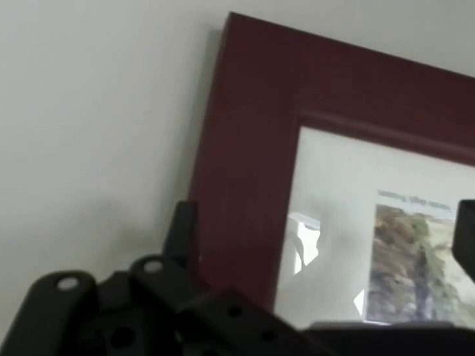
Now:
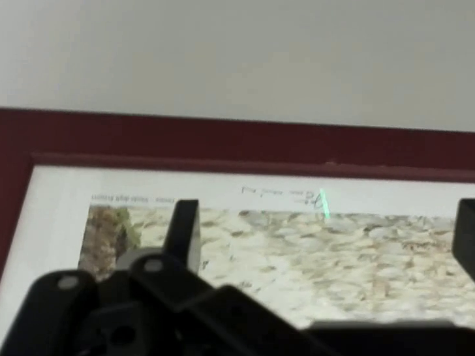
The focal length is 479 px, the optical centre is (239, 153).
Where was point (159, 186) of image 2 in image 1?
[463, 189]
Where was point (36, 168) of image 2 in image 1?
[303, 131]
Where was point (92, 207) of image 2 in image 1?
[379, 209]
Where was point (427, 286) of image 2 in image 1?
out of view
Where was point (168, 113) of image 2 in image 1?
[470, 68]
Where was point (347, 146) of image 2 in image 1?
out of view
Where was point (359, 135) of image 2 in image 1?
out of view
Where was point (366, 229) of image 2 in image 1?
out of view
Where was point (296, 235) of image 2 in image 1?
out of view
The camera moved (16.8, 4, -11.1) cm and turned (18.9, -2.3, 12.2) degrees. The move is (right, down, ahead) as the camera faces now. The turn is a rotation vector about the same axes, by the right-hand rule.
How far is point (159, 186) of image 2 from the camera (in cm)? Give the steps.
Match in image 1: (463, 189)
Lens distortion: small
Corrected for the turn = (463, 189) rotated by (-18.9, 2.3, -12.2) degrees = (523, 302)
Parallax in x = 523 − 159 = 364 px
Pixels from centre = 523 − 239 = 284 px
Depth = (focal length × move right − pixels from centre × move ahead) / parallax = (479 × 16.8 − 284 × (-11.1)) / 364 = (8047.2 − (-3152.4)) / 364 = 11199.6 / 364 = 30.8 cm
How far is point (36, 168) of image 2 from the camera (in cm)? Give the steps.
Match in image 1: (303, 131)
Lens distortion: small
Corrected for the turn = (303, 131) rotated by (-18.9, 2.3, -12.2) degrees = (336, 276)
Parallax in x = 336 − 36 = 300 px
Pixels from centre = 336 − 239 = 97 px
Depth = (focal length × move right − pixels from centre × move ahead) / parallax = (479 × 16.8 − 97 × (-11.1)) / 300 = (8047.2 − (-1076.7)) / 300 = 9123.9 / 300 = 30.4 cm
